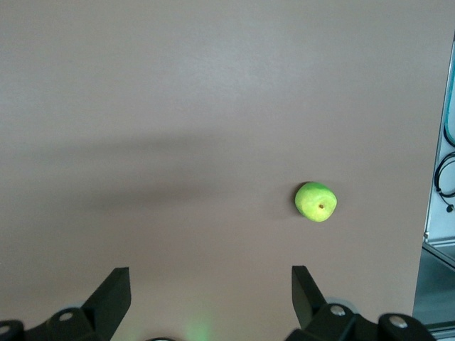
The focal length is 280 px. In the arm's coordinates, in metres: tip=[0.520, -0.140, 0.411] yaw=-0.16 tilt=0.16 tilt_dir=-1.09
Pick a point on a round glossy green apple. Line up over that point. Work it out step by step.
Round glossy green apple: pixel (315, 199)
Spot straight below the gripper: (202, 152)
Offset right in the picture ~ 0.222 m
Offset up in the picture ~ -0.090 m
Picture right, in the arm's axes = (cos(yaw), sin(yaw)) = (cos(-0.16), sin(-0.16)) = (0.987, -0.159)
Picture up, in the arm's axes = (-sin(yaw), cos(yaw)) = (0.159, 0.987)
Move = offset right * picture right + offset up * picture up = 0.222 * (0.987, -0.159) + (-0.090) * (0.159, 0.987) = (0.205, -0.124) m
Goal = tip + move = (0.520, -0.140) + (0.205, -0.124) = (0.725, -0.264) m
Distance to move = sqrt(0.205**2 + (-0.124)**2) = 0.240 m
Already lined up (within 0.02 m)? 0.240 >= 0.02, so no
